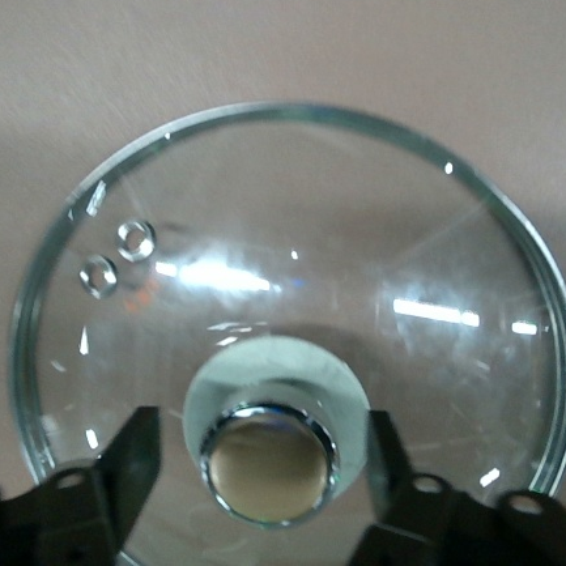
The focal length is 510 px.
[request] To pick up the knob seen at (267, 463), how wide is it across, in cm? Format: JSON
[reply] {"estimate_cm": 3.6}
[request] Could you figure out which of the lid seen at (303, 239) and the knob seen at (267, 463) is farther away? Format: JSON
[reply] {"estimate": "lid"}
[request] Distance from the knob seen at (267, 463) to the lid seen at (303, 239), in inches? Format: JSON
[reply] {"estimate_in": 3.7}
